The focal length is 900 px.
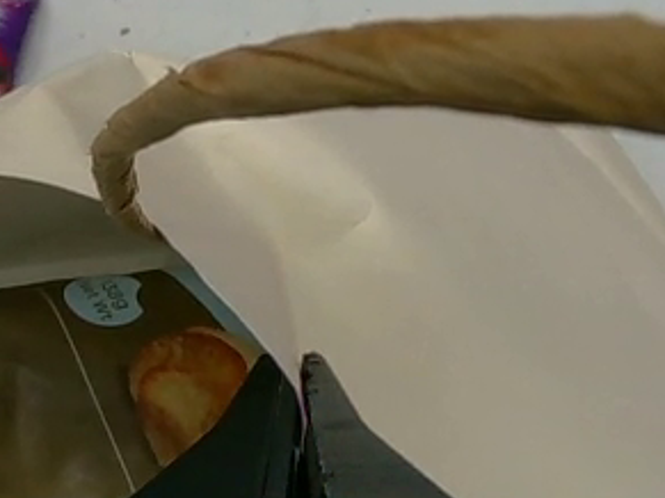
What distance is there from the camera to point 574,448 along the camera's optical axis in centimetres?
37.1

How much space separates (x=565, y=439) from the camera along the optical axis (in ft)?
1.217

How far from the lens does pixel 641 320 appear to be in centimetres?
41.4

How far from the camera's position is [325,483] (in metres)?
0.090

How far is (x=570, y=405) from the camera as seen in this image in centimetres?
38.0

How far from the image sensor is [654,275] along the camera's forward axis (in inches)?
16.95

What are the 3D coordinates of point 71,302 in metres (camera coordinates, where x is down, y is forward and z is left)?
(0.017, 0.278, 0.081)

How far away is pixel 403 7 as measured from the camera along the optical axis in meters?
0.511

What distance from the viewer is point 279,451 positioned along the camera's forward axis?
0.333 ft

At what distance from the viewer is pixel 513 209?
417 millimetres
